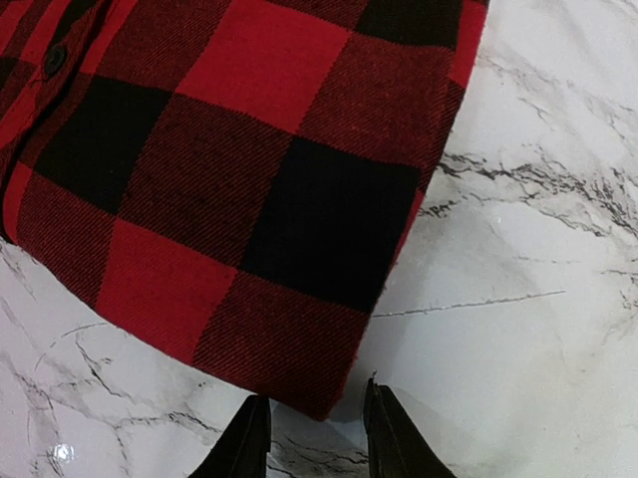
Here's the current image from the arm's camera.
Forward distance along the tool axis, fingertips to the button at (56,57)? Approx. 5.3 cm
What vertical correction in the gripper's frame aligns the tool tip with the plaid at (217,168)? 6.5 cm up
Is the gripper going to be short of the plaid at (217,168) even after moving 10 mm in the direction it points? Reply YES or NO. YES
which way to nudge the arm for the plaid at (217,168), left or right Left
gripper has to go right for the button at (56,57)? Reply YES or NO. NO
